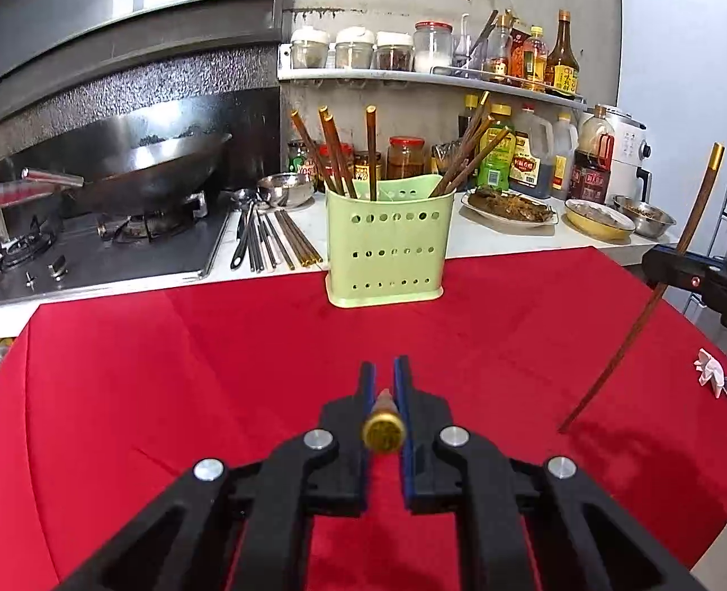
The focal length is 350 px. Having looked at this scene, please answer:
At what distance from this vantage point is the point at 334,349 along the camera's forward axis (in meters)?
0.342

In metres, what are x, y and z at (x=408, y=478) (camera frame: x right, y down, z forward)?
(0.010, 0.041, 0.070)

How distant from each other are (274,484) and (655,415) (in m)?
0.372

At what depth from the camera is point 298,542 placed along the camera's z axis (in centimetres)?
5.0

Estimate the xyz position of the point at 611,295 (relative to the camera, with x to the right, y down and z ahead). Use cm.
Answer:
(37.7, 0.2, 43.0)

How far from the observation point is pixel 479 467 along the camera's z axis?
0.217 feet

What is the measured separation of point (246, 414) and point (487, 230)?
535mm

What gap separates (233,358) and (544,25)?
3.675 ft

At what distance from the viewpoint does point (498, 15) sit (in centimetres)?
65.1

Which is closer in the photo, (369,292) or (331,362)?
(331,362)

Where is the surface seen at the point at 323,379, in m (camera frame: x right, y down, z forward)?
(-0.036, 0.076, 0.309)

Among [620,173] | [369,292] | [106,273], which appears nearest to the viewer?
[369,292]

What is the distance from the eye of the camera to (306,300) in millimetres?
413

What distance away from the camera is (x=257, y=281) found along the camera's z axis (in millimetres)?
444

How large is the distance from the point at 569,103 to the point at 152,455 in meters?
1.065

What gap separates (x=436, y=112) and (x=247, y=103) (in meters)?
0.474

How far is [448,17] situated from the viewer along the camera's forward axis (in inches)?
25.50

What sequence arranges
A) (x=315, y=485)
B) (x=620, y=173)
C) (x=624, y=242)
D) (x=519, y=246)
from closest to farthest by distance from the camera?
(x=315, y=485)
(x=519, y=246)
(x=624, y=242)
(x=620, y=173)

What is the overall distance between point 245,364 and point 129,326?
0.584ft

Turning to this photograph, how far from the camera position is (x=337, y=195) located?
0.332 m

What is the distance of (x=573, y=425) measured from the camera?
25.3cm

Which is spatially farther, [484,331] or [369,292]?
[369,292]

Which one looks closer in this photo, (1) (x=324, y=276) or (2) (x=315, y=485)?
(2) (x=315, y=485)
